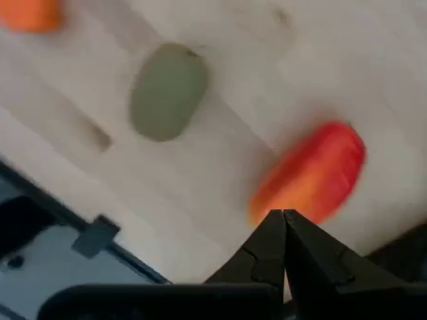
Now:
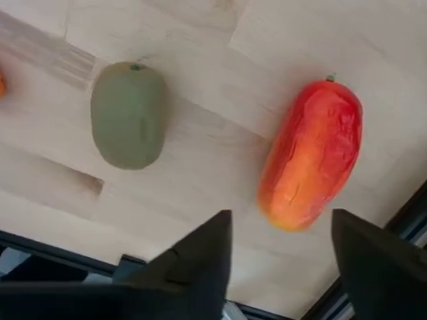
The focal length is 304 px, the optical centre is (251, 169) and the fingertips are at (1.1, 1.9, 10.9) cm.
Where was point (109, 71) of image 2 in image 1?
[168, 48]
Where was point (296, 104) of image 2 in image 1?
[314, 135]
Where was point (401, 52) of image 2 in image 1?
[411, 124]
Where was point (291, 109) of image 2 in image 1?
[308, 138]
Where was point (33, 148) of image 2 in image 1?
[61, 89]
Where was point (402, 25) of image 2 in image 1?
[419, 102]
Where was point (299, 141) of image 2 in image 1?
[308, 167]
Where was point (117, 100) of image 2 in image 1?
[166, 76]
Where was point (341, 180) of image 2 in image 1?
[330, 213]
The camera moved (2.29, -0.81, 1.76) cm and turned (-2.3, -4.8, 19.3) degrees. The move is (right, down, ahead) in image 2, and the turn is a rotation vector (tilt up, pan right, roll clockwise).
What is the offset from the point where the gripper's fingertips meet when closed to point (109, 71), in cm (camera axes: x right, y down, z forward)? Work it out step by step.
Same point in image 1: (168, 48)
Lens distortion: small
Without the rotation = (168, 48) rotated by (2.3, 4.8, -19.3) degrees = (157, 67)
Parallax in x = 157 - 109 = 48 px
Pixels from centre = 157 - 251 = -94 px
Depth = (focal length * move right - pixels from centre * move ahead) / parallax = (304 * 2.29 - (-94) * 1.76) / 48 = (696.16 - (-165.44)) / 48 = 861.6 / 48 = 17.9 cm
Right of the camera = (x - centre x) * depth / focal length = (109 - 251) * 17.9 / 304 = -8.4 cm
Down from the camera = (y - centre y) * depth / focal length = (71 - 169) * 17.9 / 304 = -5.8 cm
Offset = (right, down, depth) - fingertips = (-8.4, -5.8, 17.9) - (1.1, 1.9, 10.9) = (-9.5, -7.7, 7.0) cm
Is that point where the fingertips would close? no
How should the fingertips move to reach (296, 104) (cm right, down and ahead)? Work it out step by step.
Same point in image 1: (314, 135)
Lens distortion: small
Without the rotation = (314, 135) rotated by (2.3, 4.8, -19.3) degrees = (324, 98)
Parallax in x = 324 - 296 = 28 px
Pixels from centre = 324 - 251 = 73 px
Depth = (focal length * move right - pixels from centre * move ahead) / parallax = (304 * 2.29 - 73 * 1.76) / 28 = (696.16 - 128.48) / 28 = 567.68 / 28 = 20.3 cm
Right of the camera = (x - centre x) * depth / focal length = (296 - 251) * 20.3 / 304 = 3.0 cm
Down from the camera = (y - centre y) * depth / focal length = (104 - 169) * 20.3 / 304 = -4.3 cm
Offset = (right, down, depth) - fingertips = (3.0, -4.3, 20.3) - (1.1, 1.9, 10.9) = (1.9, -6.2, 9.4) cm
Is that point where the fingertips would close? no
